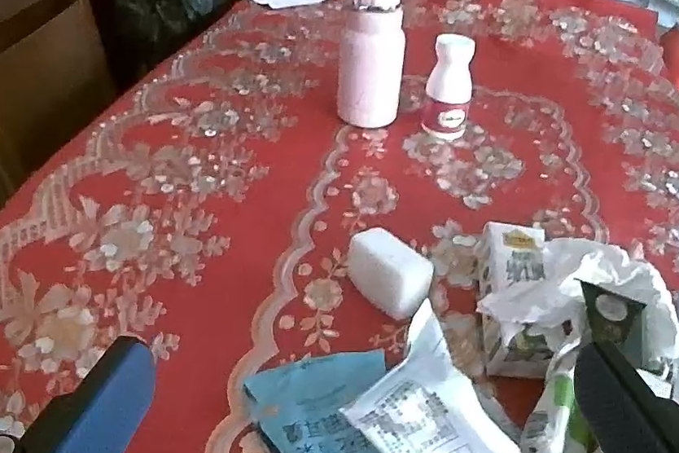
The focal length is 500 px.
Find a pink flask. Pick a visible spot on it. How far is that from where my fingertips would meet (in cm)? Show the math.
Where the fingertips would meet: pixel (363, 340), depth ≈ 13.1 cm
Pink flask: pixel (369, 54), depth ≈ 48.9 cm
Ahead = object depth - fingertip depth = 48.9 - 13.1 = 35.8 cm
Right of the fingertips ≈ 0.5 cm
Down from the fingertips ≈ -19.0 cm
Total distance = √(ahead² + right² + down²) = √(35.8² + 0.5² + (-19.0)²) = 40.5 cm
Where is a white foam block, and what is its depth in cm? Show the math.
Pixel: (388, 270)
Opposite edges: (349, 245), (424, 300)
Size in the image = √((424 - 349)² + (300 - 245)²) = 93 px
True size ≈ 6.4 cm
Depth = focal length · true size / size in the image = 500 · 6.4 / 93 = 34.4 cm
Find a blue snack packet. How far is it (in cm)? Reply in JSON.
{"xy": [318, 428], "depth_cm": 25.3}
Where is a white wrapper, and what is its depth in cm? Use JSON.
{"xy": [437, 449], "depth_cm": 21.8}
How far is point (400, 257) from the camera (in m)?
0.34
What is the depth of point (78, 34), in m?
0.86
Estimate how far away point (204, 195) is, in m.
0.44
